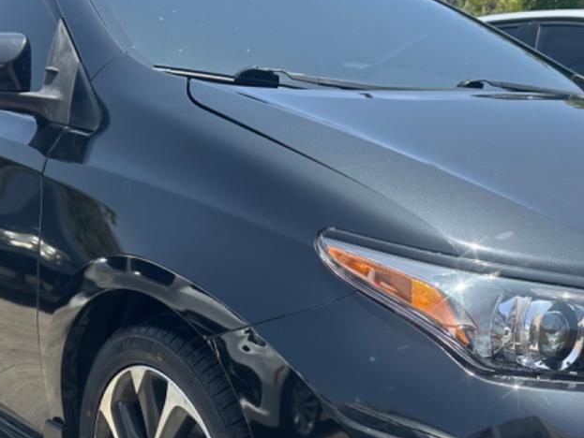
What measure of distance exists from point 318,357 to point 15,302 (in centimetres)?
106

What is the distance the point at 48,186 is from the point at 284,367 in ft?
3.02

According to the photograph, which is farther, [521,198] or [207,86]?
[207,86]

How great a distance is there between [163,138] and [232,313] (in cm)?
50

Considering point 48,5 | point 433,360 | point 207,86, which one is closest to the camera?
point 433,360

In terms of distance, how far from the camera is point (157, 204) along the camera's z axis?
7.27ft

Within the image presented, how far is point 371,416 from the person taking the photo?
1736mm

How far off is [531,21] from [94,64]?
11.8 feet

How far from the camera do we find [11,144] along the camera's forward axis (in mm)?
2752

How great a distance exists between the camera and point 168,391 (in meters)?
2.16

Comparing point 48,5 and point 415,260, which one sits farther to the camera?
point 48,5

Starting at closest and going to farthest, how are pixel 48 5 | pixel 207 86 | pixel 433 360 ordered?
1. pixel 433 360
2. pixel 207 86
3. pixel 48 5

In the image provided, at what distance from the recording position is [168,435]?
7.17ft

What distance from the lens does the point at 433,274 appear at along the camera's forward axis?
180 cm

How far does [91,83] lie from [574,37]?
345cm

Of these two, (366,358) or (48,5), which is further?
(48,5)

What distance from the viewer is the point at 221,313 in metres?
1.98

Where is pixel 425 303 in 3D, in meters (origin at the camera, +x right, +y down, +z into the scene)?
(0.21, 0.13, 1.78)

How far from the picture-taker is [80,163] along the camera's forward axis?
2.48 metres

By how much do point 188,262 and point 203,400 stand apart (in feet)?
0.82

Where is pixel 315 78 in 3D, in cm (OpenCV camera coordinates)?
(6, -33, 271)

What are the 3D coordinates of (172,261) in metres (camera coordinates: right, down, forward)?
(-0.22, 0.08, 2.11)

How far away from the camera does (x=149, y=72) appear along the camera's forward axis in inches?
98.7
